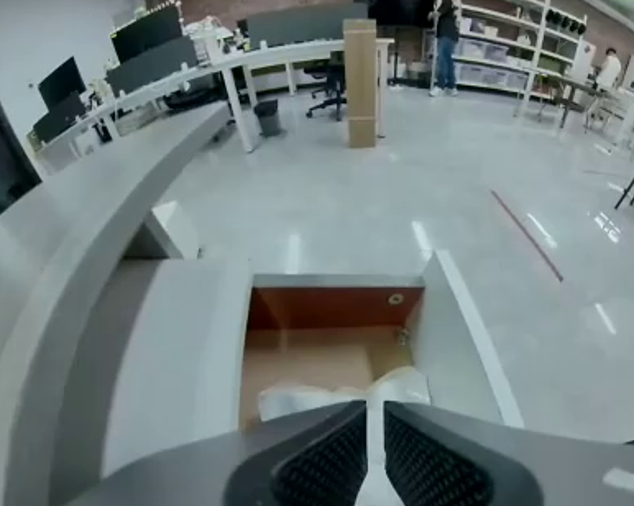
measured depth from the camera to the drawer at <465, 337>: 0.1 m
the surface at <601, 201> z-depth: 1.0 m
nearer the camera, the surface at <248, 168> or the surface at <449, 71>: The surface at <248, 168>
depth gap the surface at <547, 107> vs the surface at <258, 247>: 1.6 m
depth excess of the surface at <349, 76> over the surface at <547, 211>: 0.4 m
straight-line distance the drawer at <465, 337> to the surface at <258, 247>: 1.1 m
